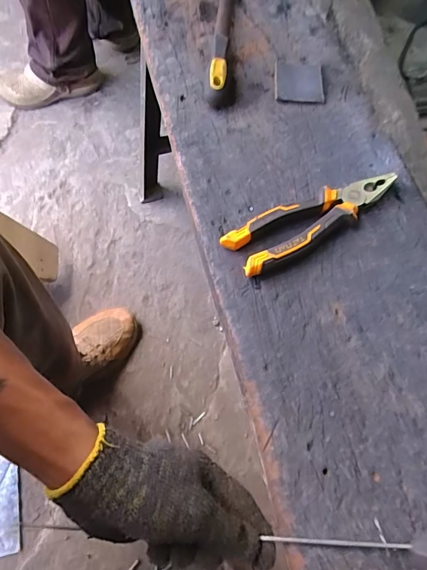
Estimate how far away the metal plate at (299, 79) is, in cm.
49.4
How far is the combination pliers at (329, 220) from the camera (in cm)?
40.7
